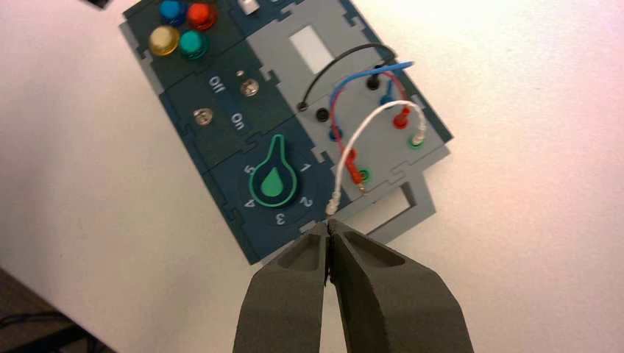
[request] From the camera's viewpoint, is the surface at column 133, row 288 closer in than the surface at column 330, row 148? Reply YES or NO.
[reply] NO
[request] closest to cam between the surface at column 608, row 231 and the surface at column 54, row 150?
[reply] the surface at column 608, row 231
[request] Need depth of the surface at column 199, row 262 from the camera.
[reply] approx. 37.7 cm
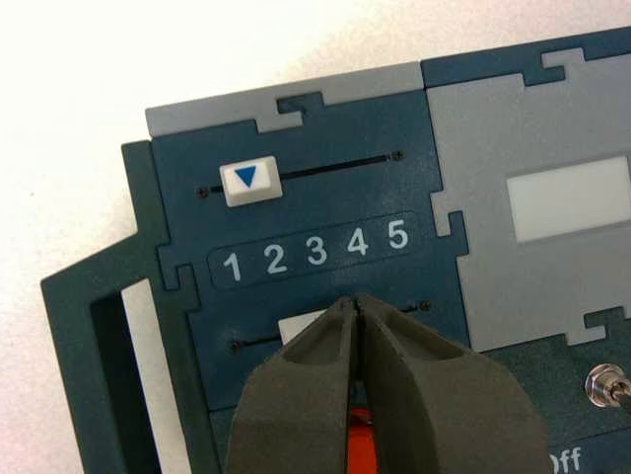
[request] From the camera's viewpoint, is the twin white slider at column 249, row 182 closer in than the surface at column 580, row 201? Reply YES or NO.
[reply] YES
[request] closest to cam between the surface at column 429, row 20 and the number scale at column 315, row 249?
[reply] the number scale at column 315, row 249
[request] Need depth of the surface at column 415, row 344 from the camera.
[reply] approx. 9.6 cm
